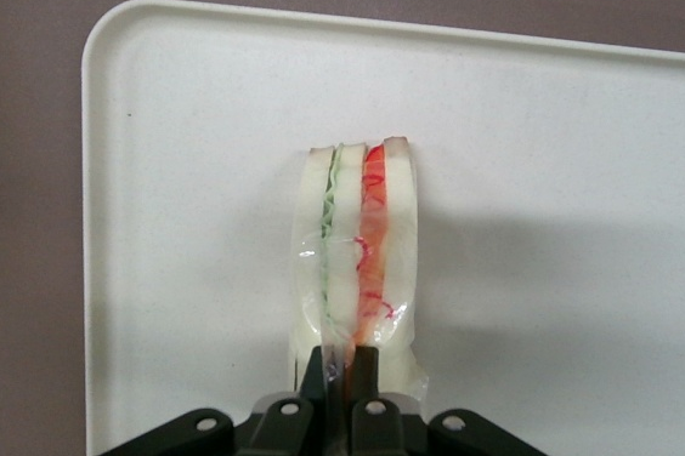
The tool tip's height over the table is 7.9 centimetres.
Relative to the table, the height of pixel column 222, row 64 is 0.0 centimetres.
